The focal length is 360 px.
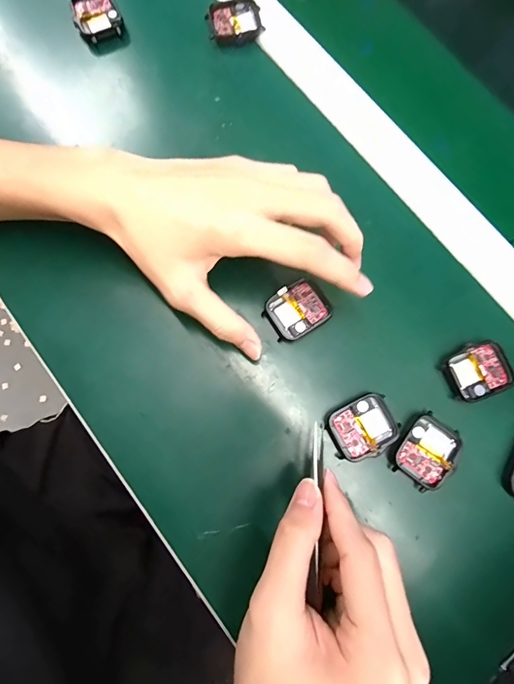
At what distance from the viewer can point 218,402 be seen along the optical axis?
0.892ft

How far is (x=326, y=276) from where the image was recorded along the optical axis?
0.702ft

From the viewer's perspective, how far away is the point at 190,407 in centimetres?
27.3

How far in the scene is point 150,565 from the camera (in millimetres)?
421

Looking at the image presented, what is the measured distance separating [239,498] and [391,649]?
0.118 m

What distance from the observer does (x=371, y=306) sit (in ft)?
0.910

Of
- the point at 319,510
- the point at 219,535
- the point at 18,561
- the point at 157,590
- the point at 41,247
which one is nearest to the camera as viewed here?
the point at 319,510

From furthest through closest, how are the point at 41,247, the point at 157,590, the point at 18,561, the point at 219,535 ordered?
1. the point at 157,590
2. the point at 18,561
3. the point at 41,247
4. the point at 219,535

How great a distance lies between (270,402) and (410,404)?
10.1 centimetres

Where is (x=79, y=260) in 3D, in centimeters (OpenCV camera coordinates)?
(-13.8, -6.4, 27.9)

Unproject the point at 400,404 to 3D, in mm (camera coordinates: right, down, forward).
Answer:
(104, 44, 264)

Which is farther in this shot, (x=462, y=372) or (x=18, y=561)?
(x=18, y=561)

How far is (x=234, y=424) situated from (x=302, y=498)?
75mm

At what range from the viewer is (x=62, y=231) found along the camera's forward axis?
0.275m

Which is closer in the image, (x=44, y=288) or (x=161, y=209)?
(x=161, y=209)

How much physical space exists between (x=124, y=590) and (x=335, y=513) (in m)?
0.316

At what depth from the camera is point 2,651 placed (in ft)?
1.066

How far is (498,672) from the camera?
0.240m

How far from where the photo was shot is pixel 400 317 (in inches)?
10.97

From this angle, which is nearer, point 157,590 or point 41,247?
point 41,247

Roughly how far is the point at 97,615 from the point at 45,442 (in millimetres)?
185

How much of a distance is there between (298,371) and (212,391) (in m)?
0.066

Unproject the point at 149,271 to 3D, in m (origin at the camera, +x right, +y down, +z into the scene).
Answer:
(-0.068, -0.045, 0.227)
